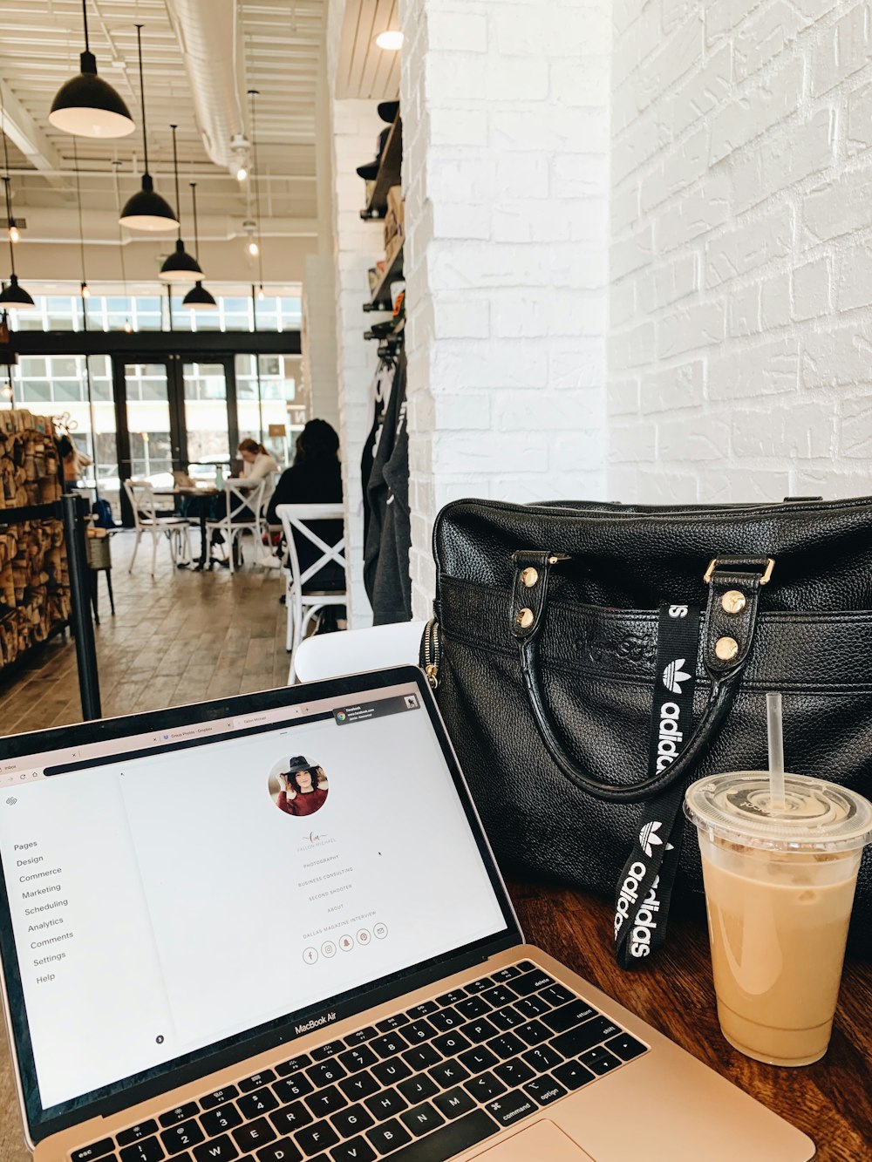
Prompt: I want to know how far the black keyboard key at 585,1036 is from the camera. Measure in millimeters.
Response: Around 760 mm.

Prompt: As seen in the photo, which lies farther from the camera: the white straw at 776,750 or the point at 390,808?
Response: The point at 390,808, by depth.

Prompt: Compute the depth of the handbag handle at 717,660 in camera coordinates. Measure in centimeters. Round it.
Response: Maybe 83 cm.

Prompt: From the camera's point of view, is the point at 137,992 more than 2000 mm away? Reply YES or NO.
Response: NO

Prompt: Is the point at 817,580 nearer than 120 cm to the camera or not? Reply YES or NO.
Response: YES

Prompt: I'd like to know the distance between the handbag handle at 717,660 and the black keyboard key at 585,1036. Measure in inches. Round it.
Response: About 10 in.

